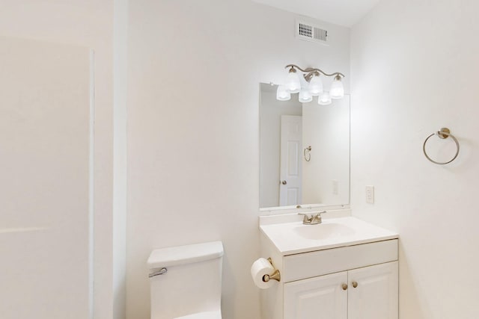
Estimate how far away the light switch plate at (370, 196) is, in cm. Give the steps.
Opposite edges: (370, 185), (370, 203)
Actual span ≈ 13.9 cm
Apparent span = 203 - 185 = 18 px
Focal length ≈ 180 px
Distance = focal length * actual span / apparent span = 180 * 13.9 / 18 = 139.0 cm
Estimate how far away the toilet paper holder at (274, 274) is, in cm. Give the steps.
Opposite edges: (268, 258), (268, 281)
Actual span ≈ 12.9 cm
Apparent span = 281 - 258 = 23 px
Distance = focal length * actual span / apparent span = 180 * 12.9 / 23 = 101.0 cm
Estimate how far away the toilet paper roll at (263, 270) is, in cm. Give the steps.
Opposite edges: (262, 257), (262, 289)
Actual span ≈ 17.3 cm
Apparent span = 289 - 257 = 32 px
Distance = focal length * actual span / apparent span = 180 * 17.3 / 32 = 97.3 cm
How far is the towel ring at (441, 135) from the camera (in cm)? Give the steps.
Opposite edges: (422, 146), (459, 146)
Actual span ≈ 19.4 cm
Apparent span = 459 - 422 = 37 px
Distance = focal length * actual span / apparent span = 180 * 19.4 / 37 = 94.4 cm
